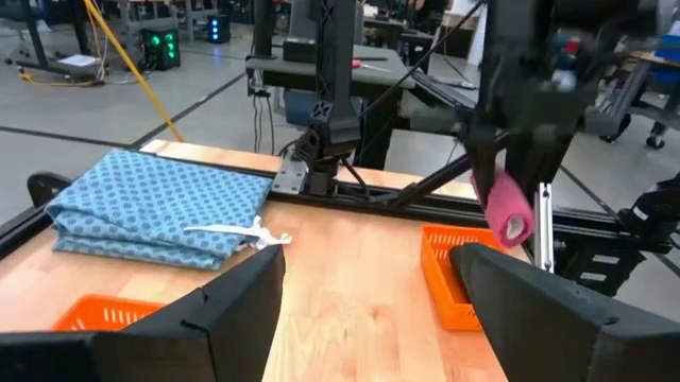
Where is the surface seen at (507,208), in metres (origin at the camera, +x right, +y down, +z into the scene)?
(0.153, 0.013, 0.320)

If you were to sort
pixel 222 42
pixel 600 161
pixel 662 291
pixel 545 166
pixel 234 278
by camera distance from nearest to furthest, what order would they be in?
pixel 234 278 → pixel 545 166 → pixel 662 291 → pixel 600 161 → pixel 222 42

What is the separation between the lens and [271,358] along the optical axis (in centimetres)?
35.9

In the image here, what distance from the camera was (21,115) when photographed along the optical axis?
2753mm

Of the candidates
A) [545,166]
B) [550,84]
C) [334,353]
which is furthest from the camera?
[545,166]

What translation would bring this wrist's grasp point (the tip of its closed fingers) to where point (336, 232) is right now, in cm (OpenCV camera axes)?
(-2.1, 4.3, 45.3)

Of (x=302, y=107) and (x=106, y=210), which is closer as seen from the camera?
(x=106, y=210)

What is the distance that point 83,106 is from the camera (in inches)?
120.93

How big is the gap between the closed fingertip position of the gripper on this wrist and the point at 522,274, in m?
0.043

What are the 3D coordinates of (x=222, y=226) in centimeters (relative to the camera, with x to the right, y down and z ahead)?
(-16.5, 4.4, 47.2)

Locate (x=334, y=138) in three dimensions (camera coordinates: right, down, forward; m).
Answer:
(-0.014, -0.088, 0.542)

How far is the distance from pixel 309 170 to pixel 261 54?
21.30 inches

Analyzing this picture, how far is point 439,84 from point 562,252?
688mm

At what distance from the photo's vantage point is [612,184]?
318.1cm

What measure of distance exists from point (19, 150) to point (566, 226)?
3.096m

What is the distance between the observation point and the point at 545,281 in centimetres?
7.5

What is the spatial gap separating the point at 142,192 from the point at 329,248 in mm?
290

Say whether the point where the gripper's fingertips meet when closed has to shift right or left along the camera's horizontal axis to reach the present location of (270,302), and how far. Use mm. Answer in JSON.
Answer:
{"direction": "left", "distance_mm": 29}

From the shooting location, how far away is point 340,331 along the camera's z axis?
1.309ft

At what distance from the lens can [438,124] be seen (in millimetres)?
321

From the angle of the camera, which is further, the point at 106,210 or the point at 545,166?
the point at 545,166

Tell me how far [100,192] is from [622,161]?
4696 millimetres

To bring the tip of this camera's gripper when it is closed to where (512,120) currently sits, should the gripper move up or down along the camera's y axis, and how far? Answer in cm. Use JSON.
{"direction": "up", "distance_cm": 8.6}

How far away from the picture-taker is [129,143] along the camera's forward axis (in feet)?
8.459

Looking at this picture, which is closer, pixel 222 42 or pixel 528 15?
pixel 528 15

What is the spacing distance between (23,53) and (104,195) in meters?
4.747

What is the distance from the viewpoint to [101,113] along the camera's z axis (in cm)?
299.0
